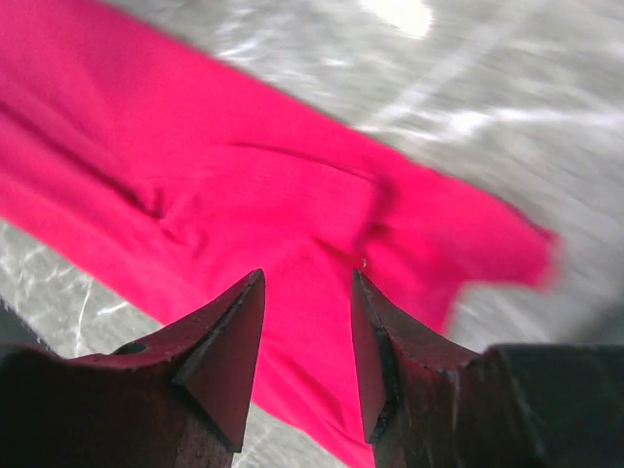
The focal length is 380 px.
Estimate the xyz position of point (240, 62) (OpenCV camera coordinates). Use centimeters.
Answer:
(-4.7, -10.0, 22.5)

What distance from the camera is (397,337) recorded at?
0.083m

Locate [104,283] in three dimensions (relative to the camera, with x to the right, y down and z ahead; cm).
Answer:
(-18.7, 4.5, 33.1)

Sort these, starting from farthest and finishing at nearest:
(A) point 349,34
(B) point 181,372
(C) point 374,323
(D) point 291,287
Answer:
(D) point 291,287 → (A) point 349,34 → (C) point 374,323 → (B) point 181,372

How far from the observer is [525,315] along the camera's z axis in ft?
0.690

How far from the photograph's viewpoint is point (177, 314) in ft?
0.980

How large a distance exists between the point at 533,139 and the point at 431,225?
6.3 centimetres

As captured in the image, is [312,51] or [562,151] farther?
[312,51]

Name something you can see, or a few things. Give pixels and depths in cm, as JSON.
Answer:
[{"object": "blurred t-shirt", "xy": [292, 195], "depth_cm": 22.2}]

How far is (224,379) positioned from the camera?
0.092 metres

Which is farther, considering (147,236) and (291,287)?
(147,236)

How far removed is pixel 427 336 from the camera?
0.084 m

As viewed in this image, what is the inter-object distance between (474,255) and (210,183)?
6.03 inches

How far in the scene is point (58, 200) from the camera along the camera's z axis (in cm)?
30.9

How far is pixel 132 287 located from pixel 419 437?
31.1 centimetres

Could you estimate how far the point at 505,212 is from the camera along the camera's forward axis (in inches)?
6.96

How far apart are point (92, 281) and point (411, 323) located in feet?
1.124

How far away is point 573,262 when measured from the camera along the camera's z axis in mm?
193
